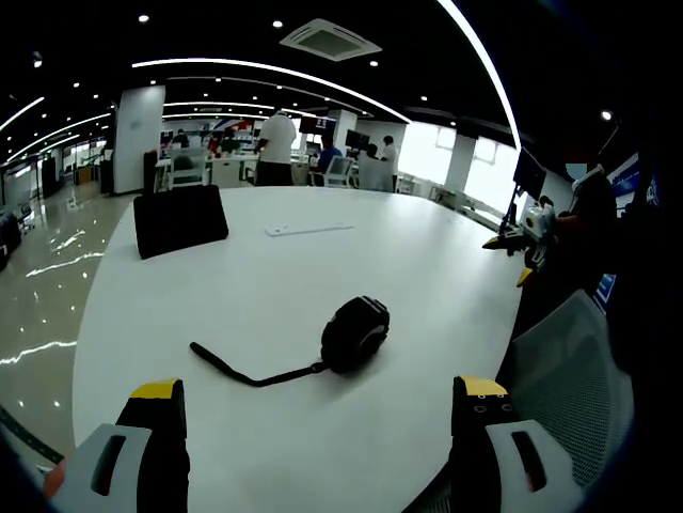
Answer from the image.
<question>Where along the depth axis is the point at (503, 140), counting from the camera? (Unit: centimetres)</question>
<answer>Roughly 345.5 cm.</answer>
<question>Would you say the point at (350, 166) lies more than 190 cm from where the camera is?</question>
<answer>yes</answer>
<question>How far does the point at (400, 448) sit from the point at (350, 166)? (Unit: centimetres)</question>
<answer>Straight line: 352.8 cm.</answer>
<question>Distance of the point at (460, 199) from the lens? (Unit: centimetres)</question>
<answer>Looks like 458.2 cm.</answer>
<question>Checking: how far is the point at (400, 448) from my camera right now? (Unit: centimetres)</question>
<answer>Maybe 18.0 cm.</answer>
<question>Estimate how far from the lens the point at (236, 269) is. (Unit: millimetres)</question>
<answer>415 mm.</answer>
